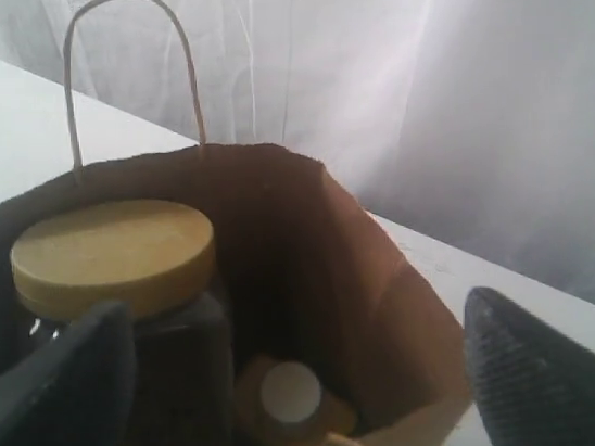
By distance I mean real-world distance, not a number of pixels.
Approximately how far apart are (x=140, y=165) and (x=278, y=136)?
1.581 feet

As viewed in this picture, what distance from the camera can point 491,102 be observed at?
0.53 m

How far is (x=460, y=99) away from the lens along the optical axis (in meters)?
0.55

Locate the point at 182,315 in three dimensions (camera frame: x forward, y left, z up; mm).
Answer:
(240, 51, -41)

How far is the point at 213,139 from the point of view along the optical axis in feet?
2.76

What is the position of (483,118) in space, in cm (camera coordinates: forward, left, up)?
(55.1, -19.1, 10.7)

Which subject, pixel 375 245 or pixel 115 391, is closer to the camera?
pixel 115 391

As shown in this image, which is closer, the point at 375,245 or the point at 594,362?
the point at 594,362

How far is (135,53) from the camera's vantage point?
0.80 meters

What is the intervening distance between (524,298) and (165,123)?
1.979ft

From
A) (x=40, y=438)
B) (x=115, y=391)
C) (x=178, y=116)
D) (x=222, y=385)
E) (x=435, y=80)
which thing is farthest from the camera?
(x=178, y=116)

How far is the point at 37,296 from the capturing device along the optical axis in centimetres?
22.6

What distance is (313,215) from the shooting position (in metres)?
0.32

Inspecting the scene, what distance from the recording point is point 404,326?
262mm

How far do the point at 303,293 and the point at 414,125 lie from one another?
30.7 centimetres

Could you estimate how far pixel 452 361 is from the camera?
0.768 feet

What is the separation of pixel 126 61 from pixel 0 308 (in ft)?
2.19

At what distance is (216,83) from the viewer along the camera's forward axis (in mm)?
752

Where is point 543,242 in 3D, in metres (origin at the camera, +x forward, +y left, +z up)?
(0.628, -0.283, -0.022)

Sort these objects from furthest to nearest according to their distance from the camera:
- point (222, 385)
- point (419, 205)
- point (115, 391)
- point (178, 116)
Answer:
point (178, 116), point (419, 205), point (222, 385), point (115, 391)

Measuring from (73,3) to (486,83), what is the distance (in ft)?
2.06

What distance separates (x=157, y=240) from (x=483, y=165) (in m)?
0.44

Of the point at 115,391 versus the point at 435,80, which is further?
the point at 435,80
